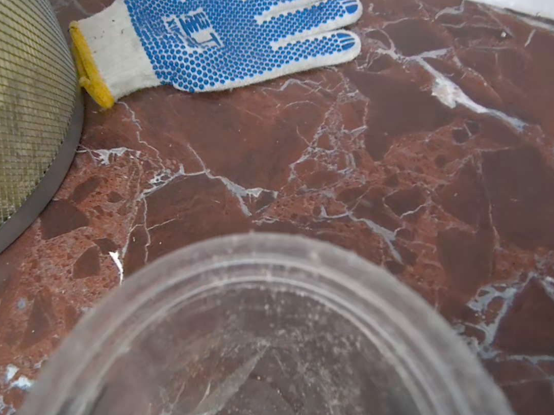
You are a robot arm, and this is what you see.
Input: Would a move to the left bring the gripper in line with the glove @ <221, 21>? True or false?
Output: true
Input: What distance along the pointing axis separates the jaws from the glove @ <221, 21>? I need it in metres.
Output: 0.227 m
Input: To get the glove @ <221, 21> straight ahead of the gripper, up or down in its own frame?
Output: up
